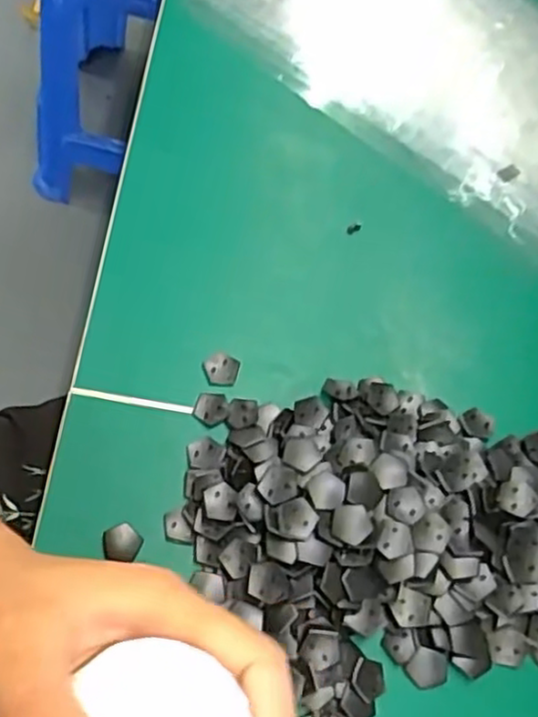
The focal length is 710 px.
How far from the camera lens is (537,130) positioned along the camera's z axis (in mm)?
485

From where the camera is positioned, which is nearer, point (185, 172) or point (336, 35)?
point (185, 172)

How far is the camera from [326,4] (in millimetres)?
503

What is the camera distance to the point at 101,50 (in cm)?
138.5

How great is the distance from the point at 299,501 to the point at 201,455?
2.34 inches

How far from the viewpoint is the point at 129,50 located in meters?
1.429

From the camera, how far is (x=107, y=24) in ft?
4.415

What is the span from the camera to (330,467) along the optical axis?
350 mm

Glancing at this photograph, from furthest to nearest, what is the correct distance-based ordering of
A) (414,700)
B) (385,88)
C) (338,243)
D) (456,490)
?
(385,88)
(338,243)
(456,490)
(414,700)

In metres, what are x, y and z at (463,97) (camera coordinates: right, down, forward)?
(0.114, -0.154, 0.483)

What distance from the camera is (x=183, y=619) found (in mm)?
211

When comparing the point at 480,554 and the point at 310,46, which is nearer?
the point at 480,554

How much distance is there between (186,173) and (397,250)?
0.133 meters

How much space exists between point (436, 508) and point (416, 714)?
9.7 centimetres

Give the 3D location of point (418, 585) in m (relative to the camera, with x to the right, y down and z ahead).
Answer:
(0.070, 0.109, 0.335)

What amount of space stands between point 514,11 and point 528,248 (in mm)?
169

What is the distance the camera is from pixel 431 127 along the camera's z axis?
48.1 centimetres

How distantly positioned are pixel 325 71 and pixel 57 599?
1.284 feet

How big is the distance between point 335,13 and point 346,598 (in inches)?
14.66

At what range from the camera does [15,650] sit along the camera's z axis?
0.577 ft

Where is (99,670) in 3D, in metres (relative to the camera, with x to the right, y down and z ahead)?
(-0.049, 0.091, 0.190)

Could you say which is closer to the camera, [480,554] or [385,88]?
[480,554]

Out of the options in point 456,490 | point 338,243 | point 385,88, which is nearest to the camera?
point 456,490
